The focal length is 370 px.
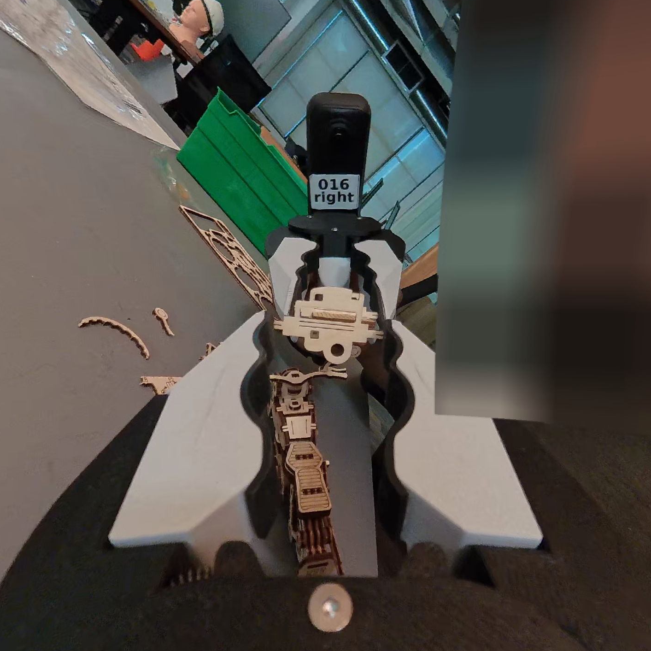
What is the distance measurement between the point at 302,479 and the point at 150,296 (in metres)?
0.156

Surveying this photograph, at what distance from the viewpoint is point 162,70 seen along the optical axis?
9.087ft

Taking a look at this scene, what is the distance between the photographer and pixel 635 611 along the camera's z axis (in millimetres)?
49

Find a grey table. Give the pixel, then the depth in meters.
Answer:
(14, 199), 0.209 meters

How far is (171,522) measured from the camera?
63 mm

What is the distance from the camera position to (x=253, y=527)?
0.068 meters

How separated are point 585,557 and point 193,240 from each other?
1.235 ft

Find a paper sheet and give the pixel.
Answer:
[76,56]

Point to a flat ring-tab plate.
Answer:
[325,329]

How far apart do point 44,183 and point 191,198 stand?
213mm

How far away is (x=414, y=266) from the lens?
2.929 meters

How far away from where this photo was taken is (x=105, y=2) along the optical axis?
219.1 cm

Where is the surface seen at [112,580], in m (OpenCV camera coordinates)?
(-0.032, 0.039, 0.055)

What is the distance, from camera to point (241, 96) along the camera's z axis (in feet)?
9.998

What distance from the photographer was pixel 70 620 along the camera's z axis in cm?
5.0

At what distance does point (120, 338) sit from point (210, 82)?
3.365 meters

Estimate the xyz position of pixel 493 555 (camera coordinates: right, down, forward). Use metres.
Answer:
(0.027, 0.038, 0.056)
